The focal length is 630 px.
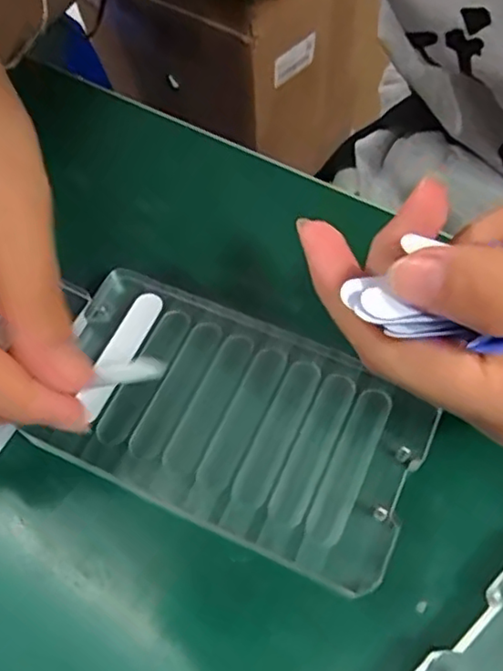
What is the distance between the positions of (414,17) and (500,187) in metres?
0.107

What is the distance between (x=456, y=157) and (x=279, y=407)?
209 mm

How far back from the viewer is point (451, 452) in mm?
201

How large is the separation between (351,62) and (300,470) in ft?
2.815

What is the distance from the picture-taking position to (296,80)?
84.5cm

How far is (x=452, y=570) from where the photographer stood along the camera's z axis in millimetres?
188

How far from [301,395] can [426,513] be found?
2.07 inches

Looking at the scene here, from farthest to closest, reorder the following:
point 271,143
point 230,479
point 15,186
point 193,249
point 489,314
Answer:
point 271,143, point 193,249, point 230,479, point 15,186, point 489,314

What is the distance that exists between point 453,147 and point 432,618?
252 millimetres

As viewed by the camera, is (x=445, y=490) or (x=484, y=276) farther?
(x=445, y=490)

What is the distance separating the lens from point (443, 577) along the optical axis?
0.615 feet

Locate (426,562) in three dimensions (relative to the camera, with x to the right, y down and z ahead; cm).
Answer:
(5.2, 6.8, 18.9)

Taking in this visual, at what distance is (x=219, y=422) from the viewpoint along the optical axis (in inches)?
7.83

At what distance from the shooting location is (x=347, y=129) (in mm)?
1017

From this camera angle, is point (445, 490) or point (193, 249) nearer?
point (445, 490)

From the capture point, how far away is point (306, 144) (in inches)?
37.38

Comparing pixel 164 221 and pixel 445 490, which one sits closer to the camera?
pixel 445 490

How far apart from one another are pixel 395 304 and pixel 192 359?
80 mm

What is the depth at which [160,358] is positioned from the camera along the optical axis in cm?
20.9

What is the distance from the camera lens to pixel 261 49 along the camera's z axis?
75.7cm

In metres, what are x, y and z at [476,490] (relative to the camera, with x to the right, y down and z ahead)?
(0.070, 0.048, 0.197)

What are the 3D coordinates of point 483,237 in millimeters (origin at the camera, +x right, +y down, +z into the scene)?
(63, -27, 174)

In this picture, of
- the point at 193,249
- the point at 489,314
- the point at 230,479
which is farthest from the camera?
the point at 193,249
